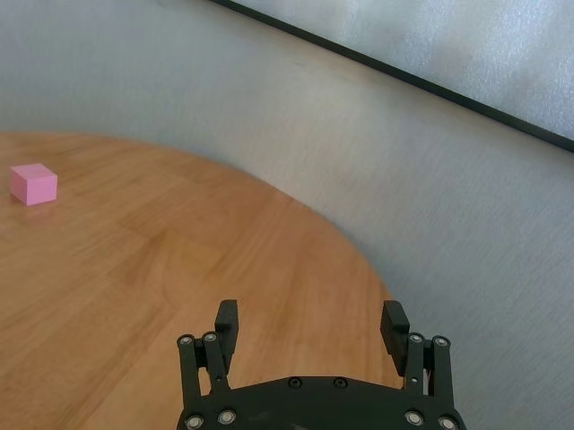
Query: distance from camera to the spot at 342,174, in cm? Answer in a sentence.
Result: The distance between the lens and the spot at 342,174 is 56.6 centimeters.
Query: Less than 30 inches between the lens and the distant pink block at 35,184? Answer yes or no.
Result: yes
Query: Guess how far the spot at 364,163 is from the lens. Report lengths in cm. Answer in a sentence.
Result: The range from the camera to the spot at 364,163 is 54.5 centimeters.
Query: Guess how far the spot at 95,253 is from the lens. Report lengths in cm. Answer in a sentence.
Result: Seen from the camera, the spot at 95,253 lies at a depth of 34.0 centimeters.
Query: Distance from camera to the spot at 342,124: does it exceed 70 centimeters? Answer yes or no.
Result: no
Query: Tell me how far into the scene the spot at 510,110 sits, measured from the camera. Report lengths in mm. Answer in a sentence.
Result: Measured from the camera, the spot at 510,110 is 423 millimeters away.
